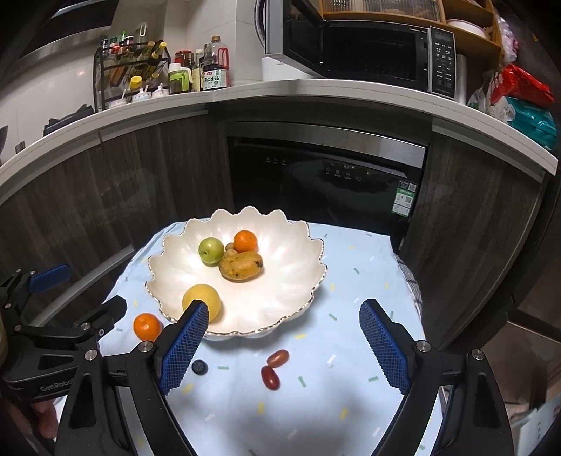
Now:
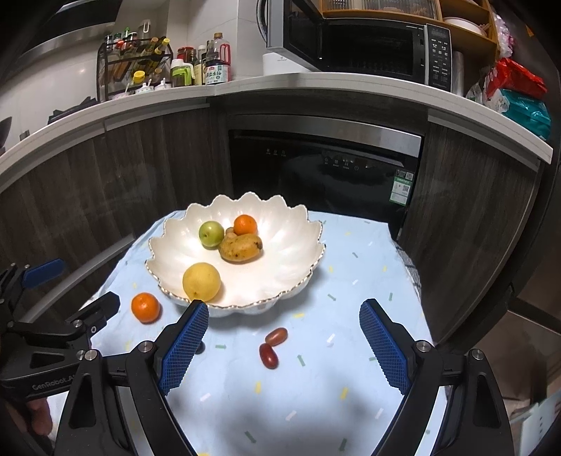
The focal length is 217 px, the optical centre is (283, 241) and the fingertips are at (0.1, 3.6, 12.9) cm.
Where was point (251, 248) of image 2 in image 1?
[252, 267]
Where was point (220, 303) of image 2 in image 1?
[221, 327]
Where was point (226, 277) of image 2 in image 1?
[227, 297]
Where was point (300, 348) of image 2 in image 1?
[301, 369]
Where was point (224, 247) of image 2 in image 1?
[225, 265]
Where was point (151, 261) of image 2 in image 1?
[151, 282]
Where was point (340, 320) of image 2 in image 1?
[341, 340]
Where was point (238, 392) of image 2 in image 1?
[241, 411]
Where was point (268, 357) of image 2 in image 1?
[269, 379]
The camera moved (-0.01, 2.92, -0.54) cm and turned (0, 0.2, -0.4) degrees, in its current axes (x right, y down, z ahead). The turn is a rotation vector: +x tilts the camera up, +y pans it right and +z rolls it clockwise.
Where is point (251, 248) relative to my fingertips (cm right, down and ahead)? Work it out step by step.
Match in image 1: (252, 267)
Lens distortion: small
Without the rotation = (252, 267) rotated by (0, -0.2, 0.4) degrees = (251, 267)
Disparity in y = 267 - 248 = 19 px
Pixels from centre = 267 - 241 = 26 px
Depth = (focal length * move down - pixels from centre * move ahead) / disparity = (217 * 2.92 - 26 * (-0.54)) / 19 = (633.64 - (-14.04)) / 19 = 647.68 / 19 = 34.1 cm
Right of the camera = (x - centre x) * depth / focal length = (251 - 283) * 34.1 / 217 = -5.0 cm
Down from the camera = (y - centre y) * depth / focal length = (248 - 241) * 34.1 / 217 = 1.1 cm
Offset = (right, down, depth) - fingertips = (-5.0, 1.1, 34.1) - (0.1, 3.6, 12.9) = (-5.1, -2.5, 21.2) cm
If I closed now, would that point be between the fingertips? no
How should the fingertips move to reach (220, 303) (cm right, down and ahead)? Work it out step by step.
Match in image 1: (221, 327)
Lens distortion: too large to triangulate
Depth by eye: about 29.2 cm
Right of the camera: about -9.1 cm
Down from the camera: about 8.8 cm
Offset = (right, down, depth) - fingertips = (-9.1, 8.8, 29.2) - (0.1, 3.6, 12.9) = (-9.2, 5.2, 16.3) cm
If I closed now, would that point be between the fingertips? no
